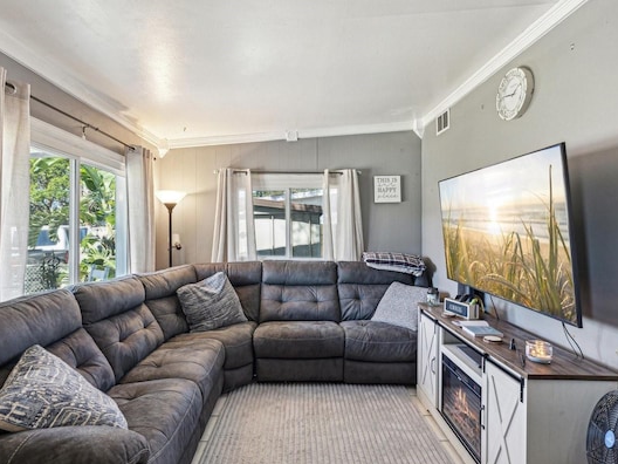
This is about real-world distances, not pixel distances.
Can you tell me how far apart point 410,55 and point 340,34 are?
1.94 feet

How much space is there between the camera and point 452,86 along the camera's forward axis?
111 inches

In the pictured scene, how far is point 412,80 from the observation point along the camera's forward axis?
2.67 meters

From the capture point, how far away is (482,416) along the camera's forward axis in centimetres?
177

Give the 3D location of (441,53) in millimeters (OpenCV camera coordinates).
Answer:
(887, -1200, 2240)

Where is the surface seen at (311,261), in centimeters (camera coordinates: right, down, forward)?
(3, 33, 376)

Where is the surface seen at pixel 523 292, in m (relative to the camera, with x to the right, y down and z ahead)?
(1.15, 0.32, 1.84)

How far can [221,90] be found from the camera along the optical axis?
2.67 metres

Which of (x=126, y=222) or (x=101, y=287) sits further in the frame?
(x=126, y=222)

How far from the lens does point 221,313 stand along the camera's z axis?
3136 mm

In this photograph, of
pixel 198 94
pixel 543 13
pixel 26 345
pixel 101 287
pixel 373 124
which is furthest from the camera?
pixel 373 124

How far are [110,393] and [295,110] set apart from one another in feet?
8.88

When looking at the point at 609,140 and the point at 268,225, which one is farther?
the point at 268,225

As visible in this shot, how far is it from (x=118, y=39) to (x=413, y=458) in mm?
3012

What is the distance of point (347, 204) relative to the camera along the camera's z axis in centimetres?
388

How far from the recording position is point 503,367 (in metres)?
1.61

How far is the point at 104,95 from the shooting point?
2.66 metres

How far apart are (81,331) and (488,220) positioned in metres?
2.56

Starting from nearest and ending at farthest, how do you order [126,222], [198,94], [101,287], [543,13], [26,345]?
[26,345] → [543,13] → [101,287] → [198,94] → [126,222]

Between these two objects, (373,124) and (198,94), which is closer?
(198,94)

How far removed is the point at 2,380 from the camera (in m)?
1.36

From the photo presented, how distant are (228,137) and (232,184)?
0.58 metres

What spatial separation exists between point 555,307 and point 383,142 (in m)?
2.76
